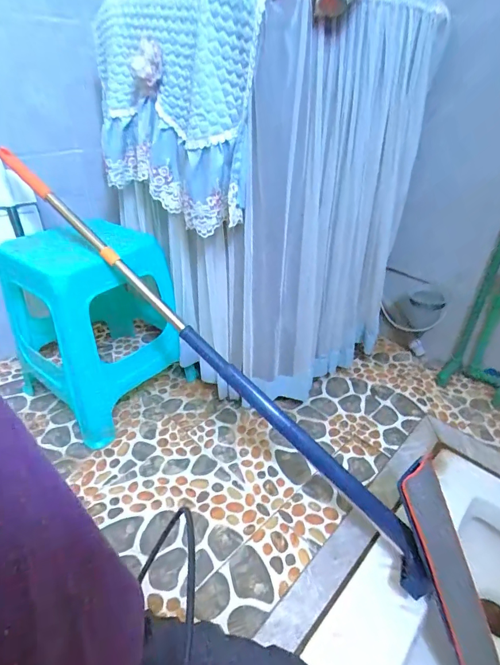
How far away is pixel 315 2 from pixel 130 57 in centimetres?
38.4

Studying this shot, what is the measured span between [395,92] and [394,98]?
11 millimetres

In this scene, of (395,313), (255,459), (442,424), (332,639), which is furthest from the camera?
(395,313)

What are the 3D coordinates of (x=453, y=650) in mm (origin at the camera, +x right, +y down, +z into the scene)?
(361, 565, 668)

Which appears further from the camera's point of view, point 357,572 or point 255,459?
point 255,459

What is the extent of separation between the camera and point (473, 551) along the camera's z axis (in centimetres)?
88.1

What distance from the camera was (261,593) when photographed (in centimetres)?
68.0

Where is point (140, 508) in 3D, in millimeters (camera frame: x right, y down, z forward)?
(-233, 376, 813)

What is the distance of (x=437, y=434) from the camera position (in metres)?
1.00

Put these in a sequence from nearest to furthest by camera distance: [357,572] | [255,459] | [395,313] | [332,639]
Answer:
[332,639] → [357,572] → [255,459] → [395,313]

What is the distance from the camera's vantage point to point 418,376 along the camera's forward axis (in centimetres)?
118.9

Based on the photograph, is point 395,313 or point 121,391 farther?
point 395,313

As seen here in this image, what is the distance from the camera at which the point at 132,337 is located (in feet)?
4.45

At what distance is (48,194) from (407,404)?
1065 mm

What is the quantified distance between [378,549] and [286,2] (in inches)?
38.19

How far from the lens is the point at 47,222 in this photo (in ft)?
3.51

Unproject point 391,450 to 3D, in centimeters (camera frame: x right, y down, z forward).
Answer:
(35.7, 29.8, 95.0)

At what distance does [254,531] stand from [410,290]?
0.83 meters

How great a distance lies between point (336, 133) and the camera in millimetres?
770

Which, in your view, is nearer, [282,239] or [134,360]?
[282,239]

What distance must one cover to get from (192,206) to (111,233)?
13.82 inches

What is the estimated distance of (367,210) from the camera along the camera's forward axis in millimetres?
949

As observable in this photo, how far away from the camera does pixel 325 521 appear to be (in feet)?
2.59
